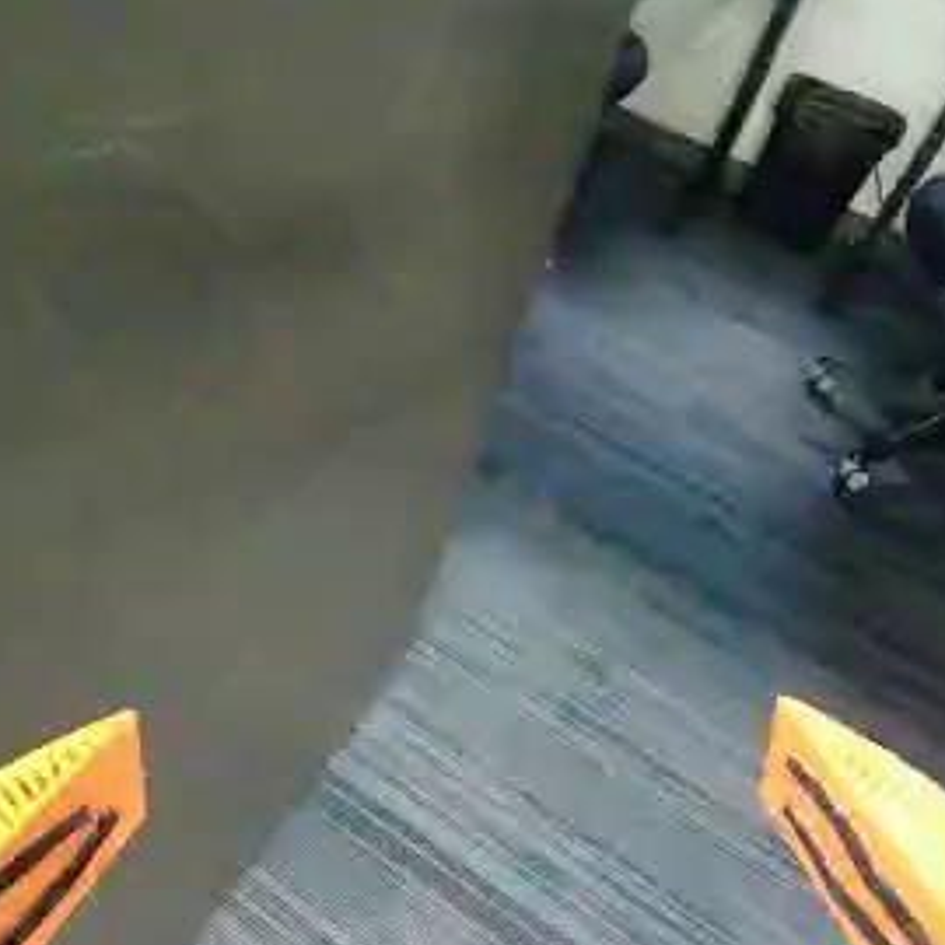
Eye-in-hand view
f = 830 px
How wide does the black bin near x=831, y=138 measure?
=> 0.31m, roughly.
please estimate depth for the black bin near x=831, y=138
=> The black bin near x=831, y=138 sits about 2.42m away.
